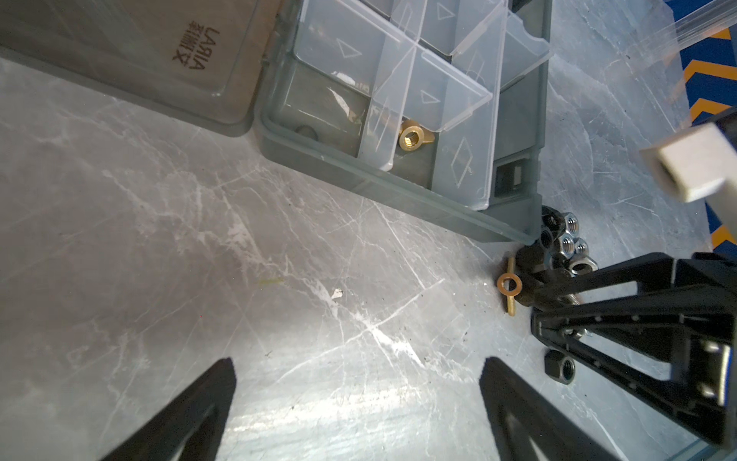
Operator: am i right that the table at (199, 259) is further from camera than point (538, 344)
True or false?
Robot: False
Operator: how far the table at (199, 259) from point (272, 129)
I need it in m. Number only.
Robot: 0.080
Operator: What's the range from the camera to point (652, 19), in m? Number only.
Robot: 0.466
Operator: Camera-to-point (272, 129) range, in m? Number only.
Robot: 0.118
